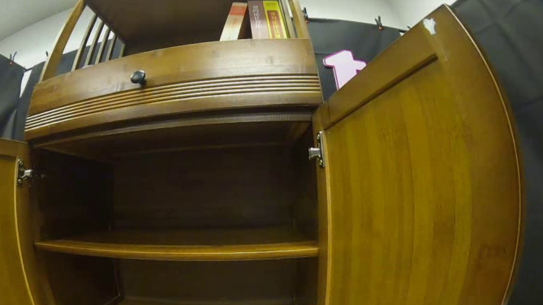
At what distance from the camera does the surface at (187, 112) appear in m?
0.379 metres
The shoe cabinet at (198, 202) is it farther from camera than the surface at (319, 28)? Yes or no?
no
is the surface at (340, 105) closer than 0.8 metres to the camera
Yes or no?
yes
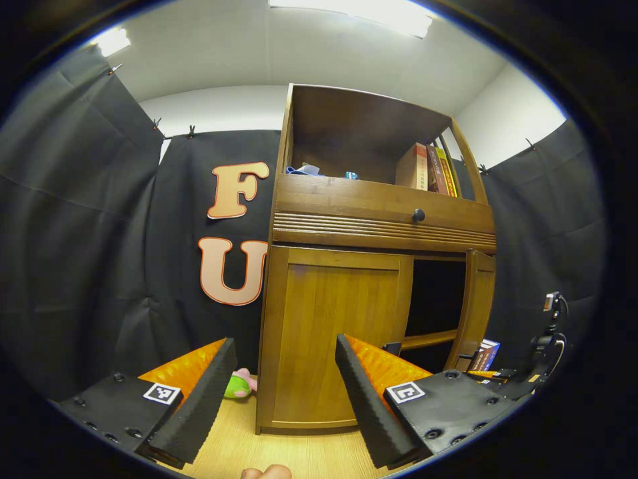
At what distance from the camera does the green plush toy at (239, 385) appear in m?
0.494 metres
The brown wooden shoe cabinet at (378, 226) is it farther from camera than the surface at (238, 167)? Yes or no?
no
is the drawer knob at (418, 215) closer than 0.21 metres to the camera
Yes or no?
no
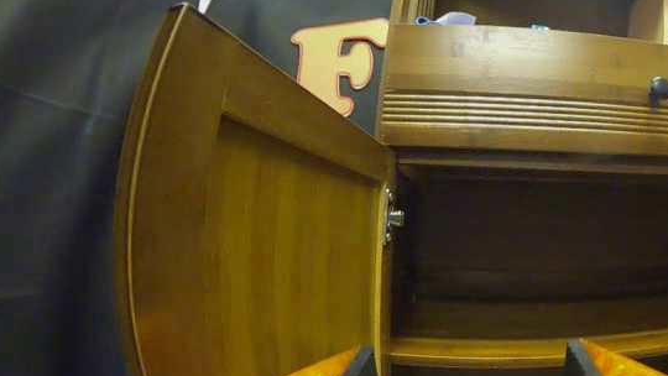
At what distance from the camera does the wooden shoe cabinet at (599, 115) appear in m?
0.294 metres
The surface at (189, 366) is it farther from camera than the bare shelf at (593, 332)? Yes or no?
no
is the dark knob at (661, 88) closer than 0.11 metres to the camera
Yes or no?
no
